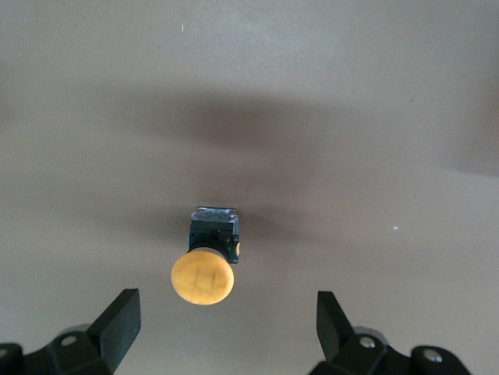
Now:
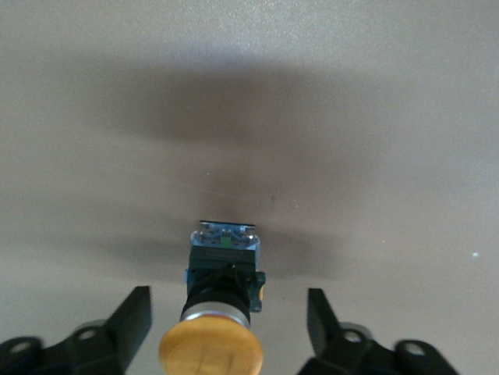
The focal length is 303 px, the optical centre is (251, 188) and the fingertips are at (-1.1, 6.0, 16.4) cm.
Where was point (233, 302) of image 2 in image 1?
[216, 248]
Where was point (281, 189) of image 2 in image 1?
[253, 183]
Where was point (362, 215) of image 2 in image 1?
[310, 200]
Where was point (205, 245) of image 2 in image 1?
[201, 220]
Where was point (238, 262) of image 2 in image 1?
[221, 229]
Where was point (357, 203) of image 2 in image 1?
[306, 192]
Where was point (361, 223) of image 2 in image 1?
[310, 206]
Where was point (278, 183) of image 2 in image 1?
[251, 179]
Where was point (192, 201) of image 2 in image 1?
[191, 192]
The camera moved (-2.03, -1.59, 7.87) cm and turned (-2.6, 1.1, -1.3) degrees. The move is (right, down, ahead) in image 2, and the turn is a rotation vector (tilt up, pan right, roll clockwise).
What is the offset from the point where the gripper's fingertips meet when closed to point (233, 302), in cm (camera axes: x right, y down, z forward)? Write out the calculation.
Match in image 1: (216, 248)
Lens distortion: small
Corrected for the turn = (216, 248) rotated by (2.6, -1.1, 1.3) degrees = (209, 233)
Disparity in y = 233 - 302 = -69 px
Pixels from centre = 233 - 188 = 45 px
Depth = (focal length × move down - pixels from centre × move ahead) / disparity = (303 × (-1.59) - 45 × 7.87) / (-69) = (-481.77 - 354.15) / (-69) = -835.92 / (-69) = 12.1 cm
Right of the camera = (x - centre x) × depth / focal length = (233 - 251) × 12.1 / 303 = -0.7 cm
Down from the camera = (y - centre y) × depth / focal length = (302 - 188) × 12.1 / 303 = 4.6 cm
From the fingertips = (right, down, depth) - fingertips = (-0.7, 4.6, 12.1) - (-1.1, 6.0, 16.4) = (0.4, -1.4, -4.3) cm
Would closing now pinch that exact spot? no
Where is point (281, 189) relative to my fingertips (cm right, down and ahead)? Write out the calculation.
Match in image 1: (253, 183)
Lens distortion: small
Corrected for the turn = (253, 183) rotated by (2.6, -1.1, 1.3) degrees = (247, 169)
Disparity in x = 247 - 281 = -34 px
Pixels from centre = 247 - 251 = -4 px
Depth = (focal length × move right - pixels from centre × move ahead) / disparity = (303 × (-2.03) - (-4) × 7.87) / (-34) = (-615.09 - (-31.48)) / (-34) = -583.61 / (-34) = 17.2 cm
Right of the camera = (x - centre x) × depth / focal length = (281 - 251) × 17.2 / 303 = 1.7 cm
Down from the camera = (y - centre y) × depth / focal length = (189 - 188) × 17.2 / 303 = 0.1 cm
From the fingertips = (right, down, depth) - fingertips = (1.7, 0.1, 17.2) - (-1.1, 6.0, 16.4) = (2.8, -5.9, 0.8) cm
Would closing now pinch that exact spot? no
